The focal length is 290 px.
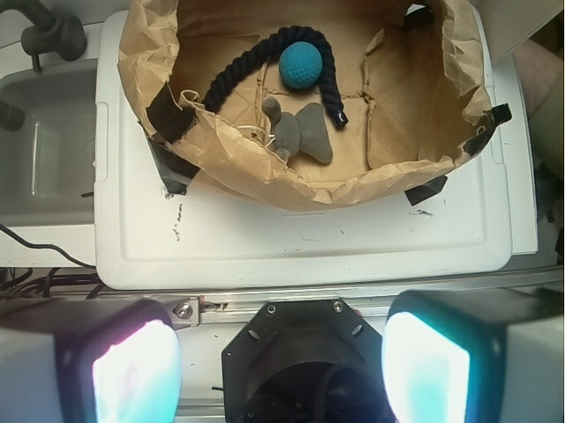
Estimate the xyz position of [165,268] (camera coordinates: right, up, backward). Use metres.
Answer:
(-0.099, -0.051, -0.278)

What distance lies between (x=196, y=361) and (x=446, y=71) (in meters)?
0.32

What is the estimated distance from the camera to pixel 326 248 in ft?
0.90

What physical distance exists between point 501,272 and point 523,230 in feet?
0.16

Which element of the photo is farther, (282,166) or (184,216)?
(184,216)

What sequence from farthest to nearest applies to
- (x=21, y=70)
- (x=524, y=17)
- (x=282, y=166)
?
(x=21, y=70) > (x=524, y=17) > (x=282, y=166)

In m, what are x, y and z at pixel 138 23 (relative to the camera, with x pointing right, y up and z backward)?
(-0.086, 0.128, -0.183)

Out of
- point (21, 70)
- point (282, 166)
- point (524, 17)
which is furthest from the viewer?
point (21, 70)

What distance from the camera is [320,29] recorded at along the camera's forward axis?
286 mm

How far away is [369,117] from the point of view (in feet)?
0.90

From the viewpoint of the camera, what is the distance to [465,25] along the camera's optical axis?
173mm

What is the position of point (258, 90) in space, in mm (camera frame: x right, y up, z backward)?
(-10, 123, -283)

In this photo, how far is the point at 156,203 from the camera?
0.28m

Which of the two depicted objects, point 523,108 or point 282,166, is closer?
point 282,166

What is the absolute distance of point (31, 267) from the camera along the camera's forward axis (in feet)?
0.95

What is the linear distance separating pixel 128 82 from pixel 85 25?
209 mm

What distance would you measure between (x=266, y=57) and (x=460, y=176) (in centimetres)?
22.2

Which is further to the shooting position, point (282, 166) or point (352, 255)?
point (352, 255)

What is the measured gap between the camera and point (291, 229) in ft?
0.91

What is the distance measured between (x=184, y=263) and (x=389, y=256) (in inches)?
7.69

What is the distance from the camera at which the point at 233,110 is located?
0.28 meters

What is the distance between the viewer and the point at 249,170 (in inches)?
6.40

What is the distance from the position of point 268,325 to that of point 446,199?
205 millimetres
